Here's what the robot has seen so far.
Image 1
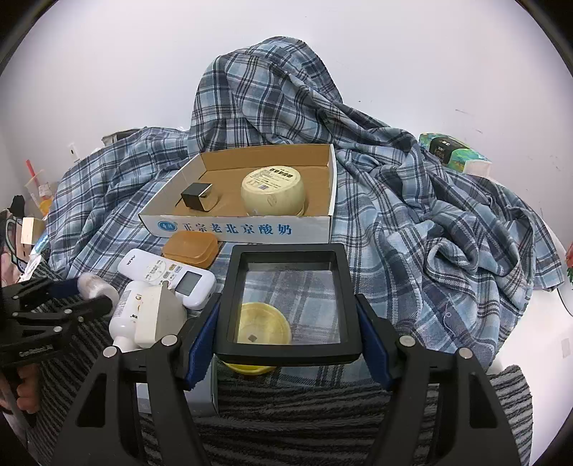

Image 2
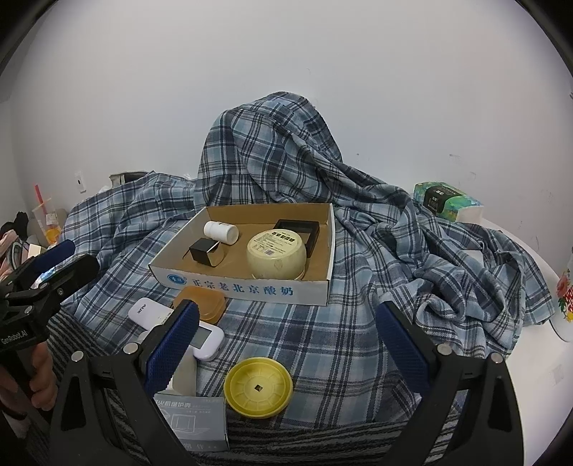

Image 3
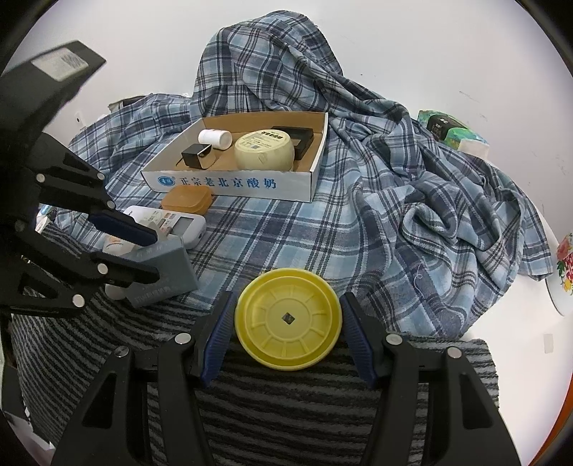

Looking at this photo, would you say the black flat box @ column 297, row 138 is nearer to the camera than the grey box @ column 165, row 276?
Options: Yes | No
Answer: No
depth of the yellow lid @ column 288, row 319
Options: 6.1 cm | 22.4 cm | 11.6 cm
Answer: 11.6 cm
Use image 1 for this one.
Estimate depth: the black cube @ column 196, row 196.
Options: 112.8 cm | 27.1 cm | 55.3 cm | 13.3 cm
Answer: 27.1 cm
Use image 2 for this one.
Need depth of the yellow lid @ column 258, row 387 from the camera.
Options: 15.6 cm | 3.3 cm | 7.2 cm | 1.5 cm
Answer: 15.6 cm
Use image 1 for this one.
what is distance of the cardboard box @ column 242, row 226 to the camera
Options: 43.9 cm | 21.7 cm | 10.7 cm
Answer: 21.7 cm
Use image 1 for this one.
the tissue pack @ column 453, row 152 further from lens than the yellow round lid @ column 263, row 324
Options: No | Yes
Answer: Yes
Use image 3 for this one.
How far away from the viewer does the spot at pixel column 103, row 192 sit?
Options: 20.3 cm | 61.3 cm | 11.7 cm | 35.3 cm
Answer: 11.7 cm
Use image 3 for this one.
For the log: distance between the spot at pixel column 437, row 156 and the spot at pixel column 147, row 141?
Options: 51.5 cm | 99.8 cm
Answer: 51.5 cm
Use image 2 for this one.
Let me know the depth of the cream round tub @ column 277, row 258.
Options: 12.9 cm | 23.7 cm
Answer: 23.7 cm
